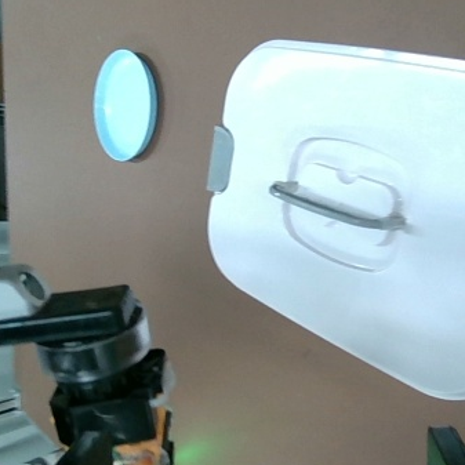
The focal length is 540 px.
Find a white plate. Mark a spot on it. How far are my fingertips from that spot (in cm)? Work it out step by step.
Where the fingertips would meet: pixel (270, 437), depth ≈ 16.4 cm
White plate: pixel (126, 93), depth ≈ 91.7 cm
Ahead = object depth − fingertip depth = 91.7 − 16.4 = 75.3 cm
Right of the fingertips ≈ -29.8 cm
Down from the fingertips ≈ -31.9 cm
Total distance = √(ahead² + right² + down²) = √(75.3² + (-29.8)² + (-31.9)²) = 87.0 cm
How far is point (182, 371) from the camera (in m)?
0.89
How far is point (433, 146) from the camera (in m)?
0.37
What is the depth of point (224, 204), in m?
0.52
